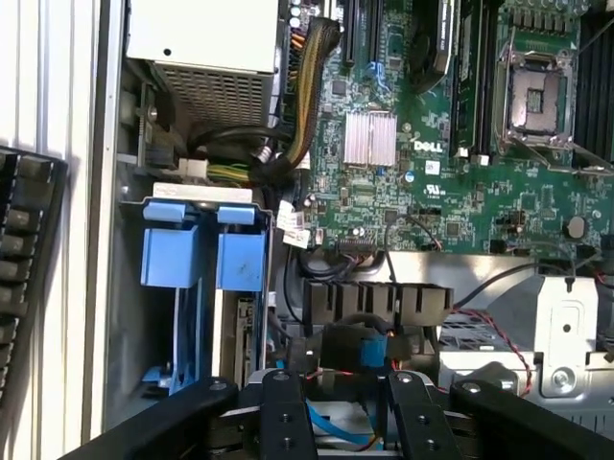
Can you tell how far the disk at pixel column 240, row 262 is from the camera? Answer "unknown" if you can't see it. The disk at pixel column 240, row 262 sits about 17.6 centimeters away.
